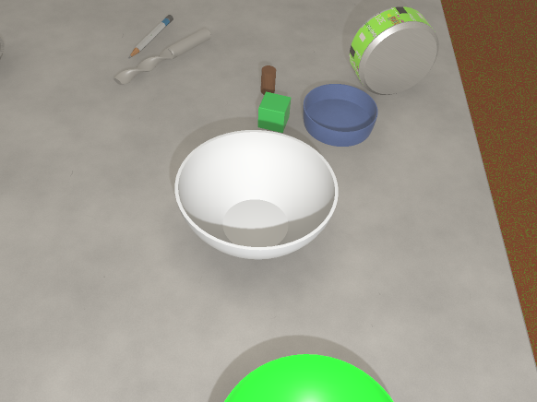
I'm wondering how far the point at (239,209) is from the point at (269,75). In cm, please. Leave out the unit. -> 16.0
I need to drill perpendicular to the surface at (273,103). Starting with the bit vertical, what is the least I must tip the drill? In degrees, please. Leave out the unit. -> 0
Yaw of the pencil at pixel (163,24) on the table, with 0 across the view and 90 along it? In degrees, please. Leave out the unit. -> 67
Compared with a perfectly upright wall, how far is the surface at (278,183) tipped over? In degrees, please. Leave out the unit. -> 45
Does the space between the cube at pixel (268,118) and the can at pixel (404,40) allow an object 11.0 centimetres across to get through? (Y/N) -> N
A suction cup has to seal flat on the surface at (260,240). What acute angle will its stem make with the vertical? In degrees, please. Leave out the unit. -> 0
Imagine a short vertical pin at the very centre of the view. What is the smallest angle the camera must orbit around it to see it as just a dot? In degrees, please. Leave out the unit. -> 41
